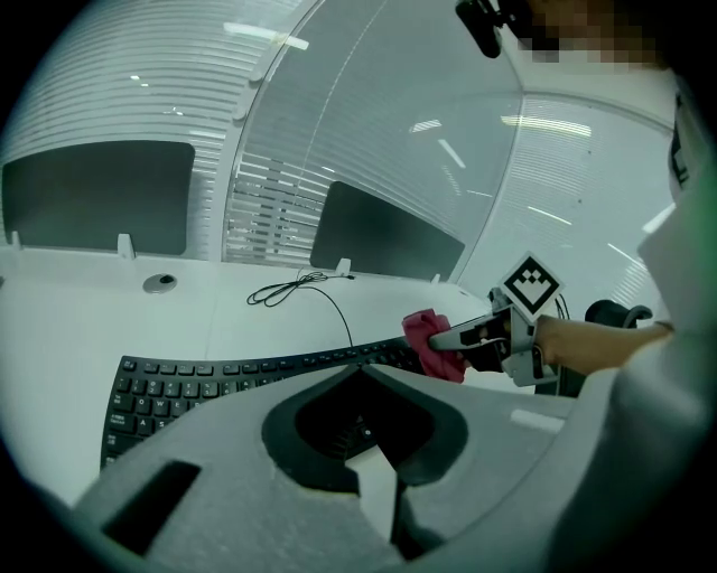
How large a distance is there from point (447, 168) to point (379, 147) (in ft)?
1.13

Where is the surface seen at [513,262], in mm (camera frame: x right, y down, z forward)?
(909, -129, 791)

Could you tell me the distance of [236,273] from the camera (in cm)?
33.4

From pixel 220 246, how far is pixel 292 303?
0.785 ft

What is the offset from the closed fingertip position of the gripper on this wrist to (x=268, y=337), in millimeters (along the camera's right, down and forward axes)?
(-142, 25, 116)

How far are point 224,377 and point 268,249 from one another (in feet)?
1.15

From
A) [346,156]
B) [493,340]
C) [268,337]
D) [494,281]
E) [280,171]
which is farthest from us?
[494,281]

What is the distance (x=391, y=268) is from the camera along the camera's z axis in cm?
62.9

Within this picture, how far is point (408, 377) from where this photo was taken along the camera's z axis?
0.08 metres

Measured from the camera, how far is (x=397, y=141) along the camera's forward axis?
425 millimetres

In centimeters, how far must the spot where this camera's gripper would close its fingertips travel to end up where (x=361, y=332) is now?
20.3

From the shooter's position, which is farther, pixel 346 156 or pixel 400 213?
pixel 400 213

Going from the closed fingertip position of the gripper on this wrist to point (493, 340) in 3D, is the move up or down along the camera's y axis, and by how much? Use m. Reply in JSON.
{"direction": "down", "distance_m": 0.021}

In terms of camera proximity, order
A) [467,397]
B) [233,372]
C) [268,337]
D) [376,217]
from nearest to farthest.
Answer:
1. [467,397]
2. [233,372]
3. [268,337]
4. [376,217]

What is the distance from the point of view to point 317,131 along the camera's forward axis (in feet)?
1.07

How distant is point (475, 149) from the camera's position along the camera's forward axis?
0.58m

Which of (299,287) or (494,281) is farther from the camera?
(494,281)

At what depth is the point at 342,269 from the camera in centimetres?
50.7

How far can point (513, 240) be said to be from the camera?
78.9 centimetres

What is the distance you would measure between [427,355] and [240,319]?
0.30 metres

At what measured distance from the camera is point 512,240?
31.27 inches

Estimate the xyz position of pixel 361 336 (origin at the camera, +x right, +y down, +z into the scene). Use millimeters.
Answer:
(4, 95, 301)

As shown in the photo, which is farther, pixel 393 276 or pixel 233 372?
pixel 393 276

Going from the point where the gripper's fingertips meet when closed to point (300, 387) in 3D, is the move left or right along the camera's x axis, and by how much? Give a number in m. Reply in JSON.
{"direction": "left", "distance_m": 0.036}

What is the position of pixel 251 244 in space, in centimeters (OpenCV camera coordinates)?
(-27.2, -10.1, 38.0)

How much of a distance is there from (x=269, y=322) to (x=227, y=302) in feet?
0.29

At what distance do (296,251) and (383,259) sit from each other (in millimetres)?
293
